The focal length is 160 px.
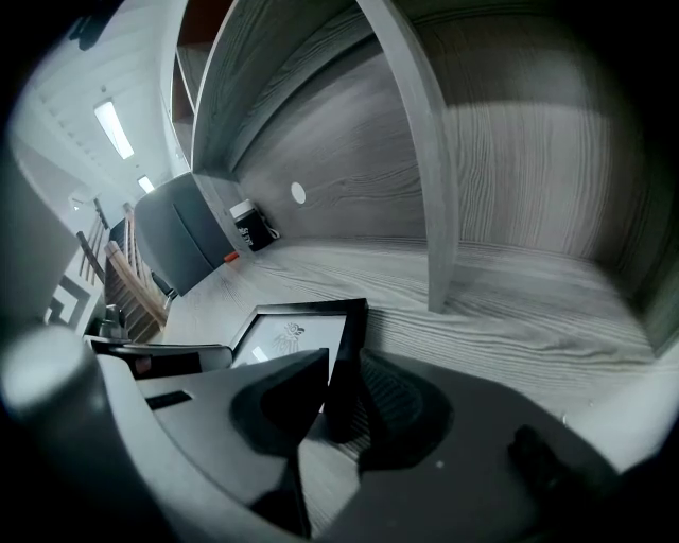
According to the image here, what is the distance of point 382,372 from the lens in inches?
2.92

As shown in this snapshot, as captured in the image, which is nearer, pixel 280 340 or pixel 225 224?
pixel 280 340

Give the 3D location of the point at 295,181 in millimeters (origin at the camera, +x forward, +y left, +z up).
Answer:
(311, 103, 192)

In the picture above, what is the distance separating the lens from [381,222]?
0.25 m

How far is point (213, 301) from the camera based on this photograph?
0.30m

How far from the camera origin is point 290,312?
154 millimetres

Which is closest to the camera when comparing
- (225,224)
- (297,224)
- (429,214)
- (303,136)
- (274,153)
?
(429,214)

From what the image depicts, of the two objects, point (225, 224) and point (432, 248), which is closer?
point (432, 248)

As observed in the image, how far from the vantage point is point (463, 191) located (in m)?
0.15

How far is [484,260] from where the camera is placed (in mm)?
146

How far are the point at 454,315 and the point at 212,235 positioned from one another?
797mm

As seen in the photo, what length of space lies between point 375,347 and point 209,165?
670mm

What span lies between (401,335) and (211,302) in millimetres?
389

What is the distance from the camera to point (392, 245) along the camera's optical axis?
23.6cm

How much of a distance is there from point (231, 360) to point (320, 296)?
0.415ft

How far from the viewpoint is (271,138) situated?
10.38 inches

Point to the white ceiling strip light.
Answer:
(110, 126)

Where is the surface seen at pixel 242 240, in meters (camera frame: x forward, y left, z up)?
(0.518, 0.365, 0.112)
